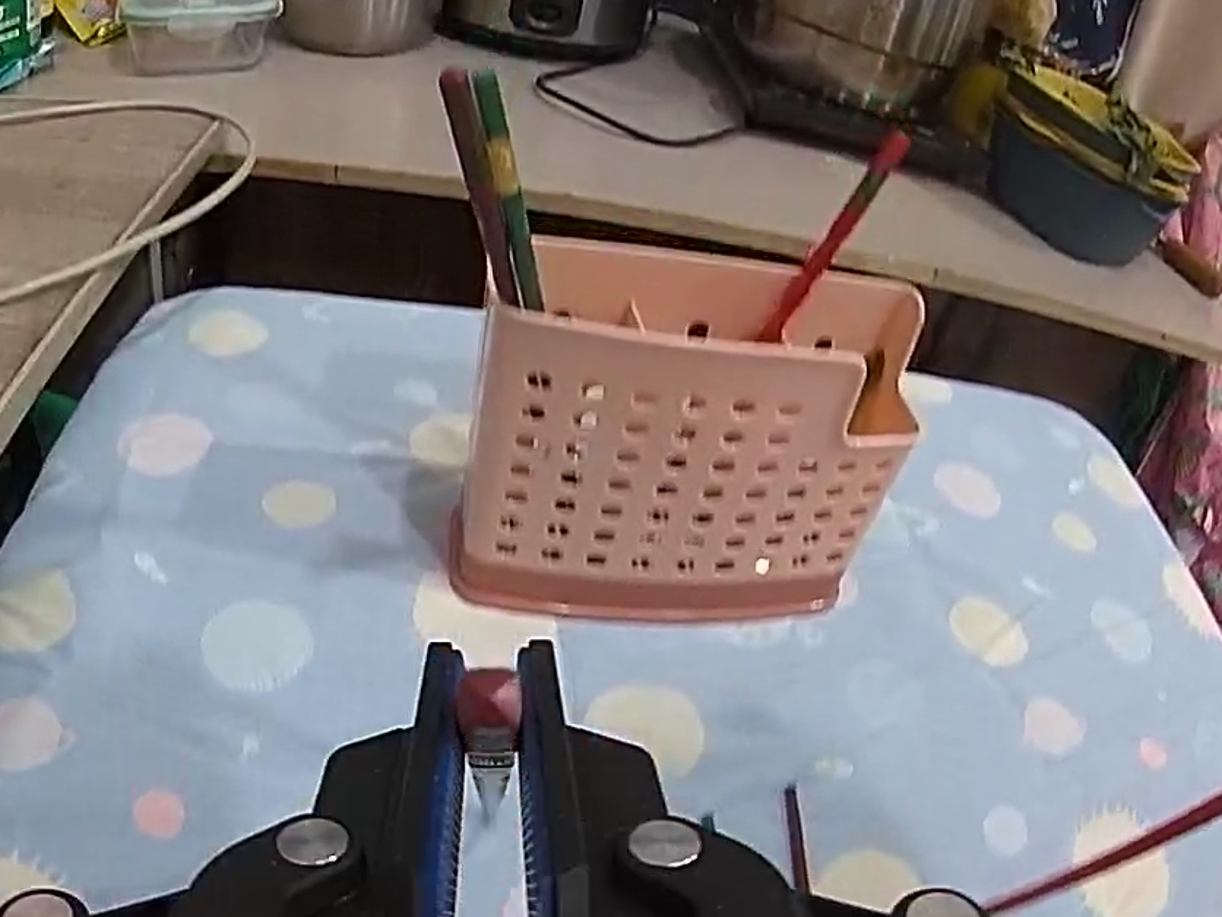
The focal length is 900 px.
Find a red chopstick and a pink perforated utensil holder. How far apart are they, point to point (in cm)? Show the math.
Red chopstick: pixel (839, 231), depth ≈ 34.3 cm
Pink perforated utensil holder: pixel (671, 458), depth ≈ 33.2 cm
Difference in the image plane ≈ 11.9 cm
Depth difference = 34.3 − 33.2 = 1.1 cm
Distance = √(difference in the image plane² + depth difference²) = √(11.9² + 1.1²) = 12.0 cm
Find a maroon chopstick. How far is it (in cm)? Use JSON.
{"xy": [491, 699], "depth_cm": 11.5}
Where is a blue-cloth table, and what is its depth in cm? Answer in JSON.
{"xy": [225, 597], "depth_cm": 36.6}
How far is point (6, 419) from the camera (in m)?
0.349
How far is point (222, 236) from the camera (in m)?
0.786
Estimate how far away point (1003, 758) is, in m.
0.342
